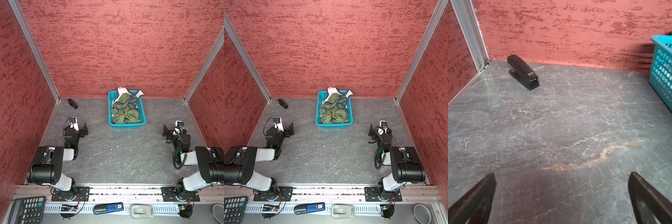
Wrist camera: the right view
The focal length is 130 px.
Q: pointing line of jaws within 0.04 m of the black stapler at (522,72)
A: No.
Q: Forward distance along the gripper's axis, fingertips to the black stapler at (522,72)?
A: 25.9 cm.
